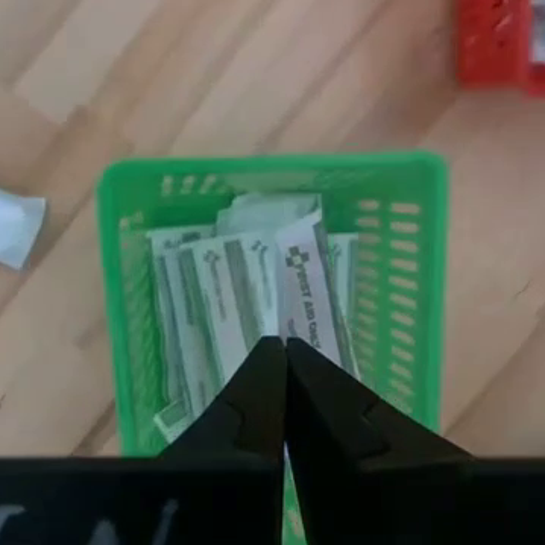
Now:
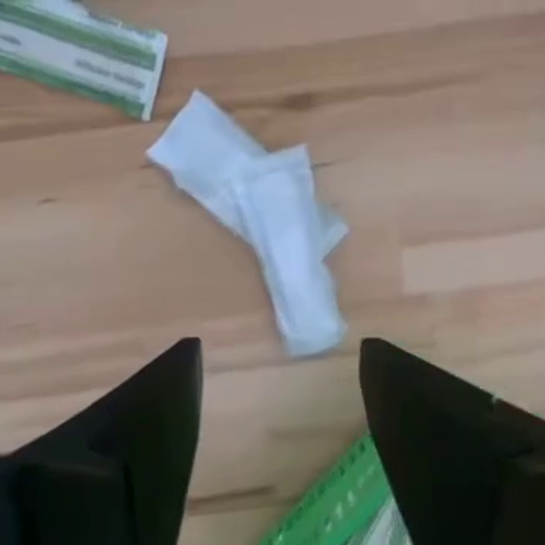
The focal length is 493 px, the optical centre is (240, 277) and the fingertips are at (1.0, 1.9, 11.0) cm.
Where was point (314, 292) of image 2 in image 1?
out of view
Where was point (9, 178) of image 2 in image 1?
out of view
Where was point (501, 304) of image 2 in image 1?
[149, 57]
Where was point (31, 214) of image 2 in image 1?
out of view
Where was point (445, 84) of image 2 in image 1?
out of view
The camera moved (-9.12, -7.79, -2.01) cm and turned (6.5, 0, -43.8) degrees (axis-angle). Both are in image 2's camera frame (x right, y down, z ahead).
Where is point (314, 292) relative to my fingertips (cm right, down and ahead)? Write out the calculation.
Same point in image 1: out of view, so can't triangulate
Estimated depth: about 21.2 cm
Right of the camera = (x - centre x) * depth / focal length = (314 - 240) * 21.2 / 493 = 3.2 cm
Down from the camera = (y - centre y) * depth / focal length = (292 - 277) * 21.2 / 493 = 0.6 cm
Offset = (right, down, depth) - fingertips = (3.2, 0.6, 21.2) - (1.0, 1.9, 11.0) = (2.2, -1.3, 10.2) cm
Between the fingers? no
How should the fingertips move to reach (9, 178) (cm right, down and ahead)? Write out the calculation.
Same point in image 1: out of view, so can't triangulate
Estimated depth: about 20.0 cm
Right of the camera = (x - centre x) * depth / focal length = (9 - 240) * 20.0 / 493 = -9.4 cm
Down from the camera = (y - centre y) * depth / focal length = (178 - 277) * 20.0 / 493 = -4.0 cm
Offset = (right, down, depth) - fingertips = (-9.4, -4.0, 20.0) - (1.0, 1.9, 11.0) = (-10.4, -5.9, 9.0) cm
Between the fingers? no
